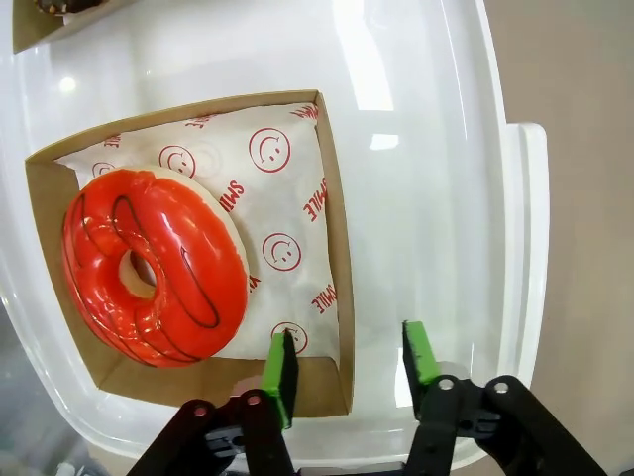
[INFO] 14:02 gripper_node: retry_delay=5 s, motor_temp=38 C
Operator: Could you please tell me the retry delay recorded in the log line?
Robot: The retry delay recorded is 5 s.
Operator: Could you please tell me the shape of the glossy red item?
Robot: A round ring
Operator: Which is further into the scene, the spot at (x=77, y=319) or the spot at (x=183, y=122)?
Robot: the spot at (x=77, y=319)
Operator: Give me the range from the camera to the spot at (x=615, y=128). Measure in cm. No need to be exact.
Robot: roughly 13 cm
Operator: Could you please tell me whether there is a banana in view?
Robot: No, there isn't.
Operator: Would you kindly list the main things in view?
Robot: Donut, cardboard boxes, printed paper, white tray, gripper jaws
Operator: For this image, is the box at pixel (x=341, y=288) less than 8 cm away from the camera? Answer yes or no.
Robot: no
Operator: Estimate the distance between the camera and the paper at pixel (x=288, y=179). Measure in cm. No need to be exact.
Robot: roughly 14 cm
